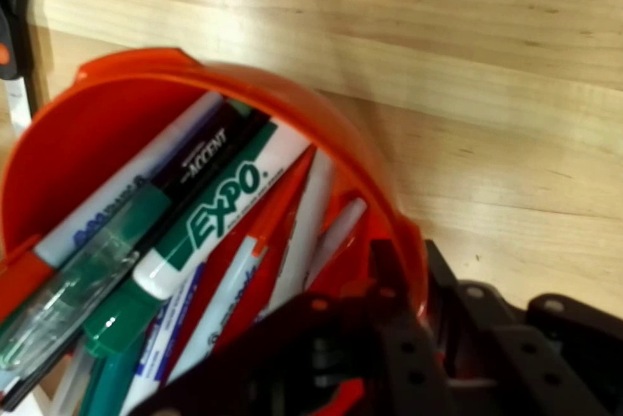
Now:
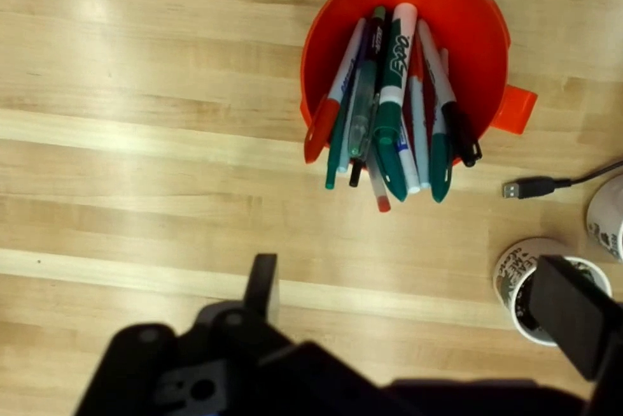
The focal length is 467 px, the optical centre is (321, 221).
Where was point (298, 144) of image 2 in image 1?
out of view
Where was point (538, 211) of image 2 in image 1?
out of view
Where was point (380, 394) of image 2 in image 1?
on the gripper
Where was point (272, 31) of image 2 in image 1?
out of view
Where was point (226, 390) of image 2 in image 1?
on the gripper
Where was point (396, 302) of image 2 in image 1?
out of view
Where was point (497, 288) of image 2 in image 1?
out of view
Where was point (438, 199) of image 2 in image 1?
out of view
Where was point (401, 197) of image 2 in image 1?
out of view
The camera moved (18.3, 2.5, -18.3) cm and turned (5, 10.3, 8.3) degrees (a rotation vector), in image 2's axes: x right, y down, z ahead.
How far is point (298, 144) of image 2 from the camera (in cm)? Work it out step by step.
Same point in image 1: out of view, so can't triangulate
Depth ≈ 40.4 cm
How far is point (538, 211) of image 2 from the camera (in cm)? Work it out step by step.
Same point in image 1: out of view, so can't triangulate
Depth ≈ 41.6 cm
